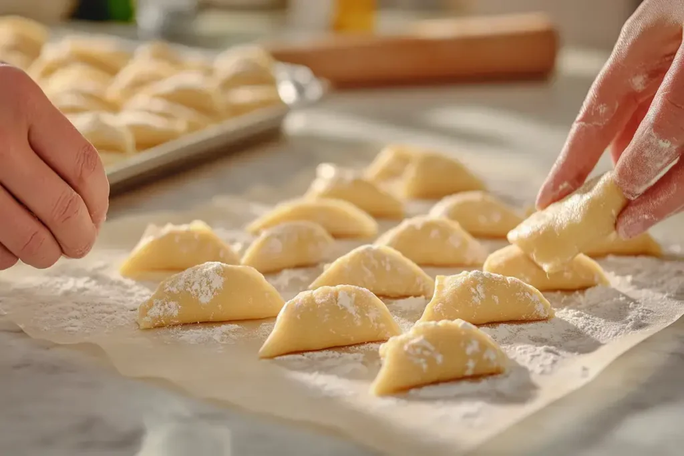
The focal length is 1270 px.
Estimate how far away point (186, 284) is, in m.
0.555
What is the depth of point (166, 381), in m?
0.497
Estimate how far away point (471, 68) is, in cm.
110.3
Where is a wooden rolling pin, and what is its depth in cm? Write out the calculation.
Pixel: (432, 52)
Edges: (276, 58), (558, 44)
Size in pixels = sqrt((558 - 276)^2 + (58 - 44)^2) = 282 px
Actual size ≈ 24.0 cm
Distance from the camera = focal length * actual size / size in pixels = 1270 * 24.0 / 282 = 108.1 cm
